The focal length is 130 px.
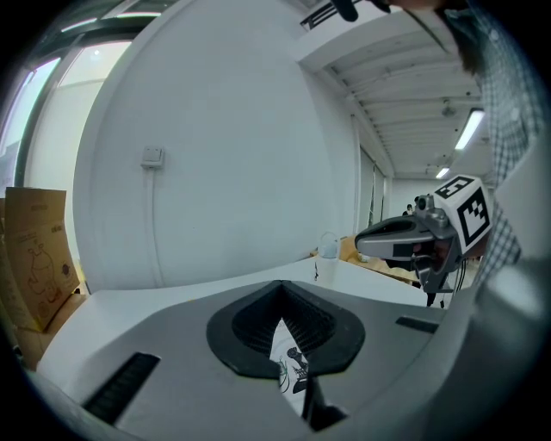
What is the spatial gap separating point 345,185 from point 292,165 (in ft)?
2.70

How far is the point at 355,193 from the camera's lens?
1.49m

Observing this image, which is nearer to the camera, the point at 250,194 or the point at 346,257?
the point at 250,194

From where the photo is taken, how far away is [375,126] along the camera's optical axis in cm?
165.0

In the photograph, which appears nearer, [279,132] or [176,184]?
[176,184]

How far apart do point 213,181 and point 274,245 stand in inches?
18.75

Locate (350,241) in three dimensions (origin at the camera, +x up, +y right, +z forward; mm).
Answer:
(-247, 854, 1382)

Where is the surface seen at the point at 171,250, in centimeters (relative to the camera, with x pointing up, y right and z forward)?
(-12.4, -43.5, 44.4)

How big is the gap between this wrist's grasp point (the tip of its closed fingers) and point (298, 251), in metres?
0.83

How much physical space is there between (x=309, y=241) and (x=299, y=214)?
252mm

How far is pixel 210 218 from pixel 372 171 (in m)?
3.35

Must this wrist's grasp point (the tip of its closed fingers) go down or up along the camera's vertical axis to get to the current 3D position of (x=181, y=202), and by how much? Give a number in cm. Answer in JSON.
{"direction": "up", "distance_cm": 12.4}

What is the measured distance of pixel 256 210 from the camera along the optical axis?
0.67 m

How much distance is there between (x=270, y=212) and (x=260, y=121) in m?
0.51

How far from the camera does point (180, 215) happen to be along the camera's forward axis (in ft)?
1.50

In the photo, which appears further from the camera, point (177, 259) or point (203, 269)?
point (203, 269)

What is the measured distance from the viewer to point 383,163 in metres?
2.60

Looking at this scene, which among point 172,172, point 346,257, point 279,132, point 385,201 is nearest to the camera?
point 172,172

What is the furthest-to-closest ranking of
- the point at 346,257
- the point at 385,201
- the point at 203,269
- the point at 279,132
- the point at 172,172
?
the point at 385,201 > the point at 346,257 > the point at 279,132 > the point at 203,269 > the point at 172,172

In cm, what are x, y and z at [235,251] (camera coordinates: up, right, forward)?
(-15.8, -20.7, 62.0)

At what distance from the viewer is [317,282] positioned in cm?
43.9

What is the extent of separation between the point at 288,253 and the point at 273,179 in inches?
19.07

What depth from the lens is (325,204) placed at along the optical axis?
1065mm

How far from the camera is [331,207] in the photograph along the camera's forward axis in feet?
3.71

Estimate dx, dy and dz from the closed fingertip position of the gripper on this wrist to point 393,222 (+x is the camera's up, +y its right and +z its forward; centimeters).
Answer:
(5.0, 17.0, 5.1)

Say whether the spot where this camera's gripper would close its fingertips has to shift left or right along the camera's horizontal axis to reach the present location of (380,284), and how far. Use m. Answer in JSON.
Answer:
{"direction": "right", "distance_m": 0.423}

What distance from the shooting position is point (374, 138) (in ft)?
5.68
